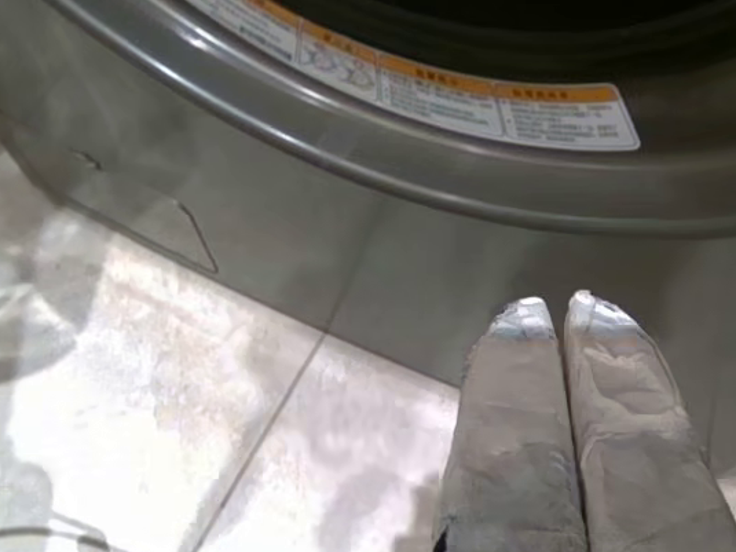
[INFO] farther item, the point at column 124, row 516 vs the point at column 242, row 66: the point at column 124, row 516
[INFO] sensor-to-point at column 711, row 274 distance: 417 millimeters
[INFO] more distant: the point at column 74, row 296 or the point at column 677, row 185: the point at column 74, row 296
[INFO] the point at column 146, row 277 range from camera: 776 millimeters
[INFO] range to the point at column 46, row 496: 701 millimeters
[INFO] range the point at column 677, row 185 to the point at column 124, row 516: 493 millimeters
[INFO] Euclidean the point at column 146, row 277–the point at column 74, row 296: 59 millimeters
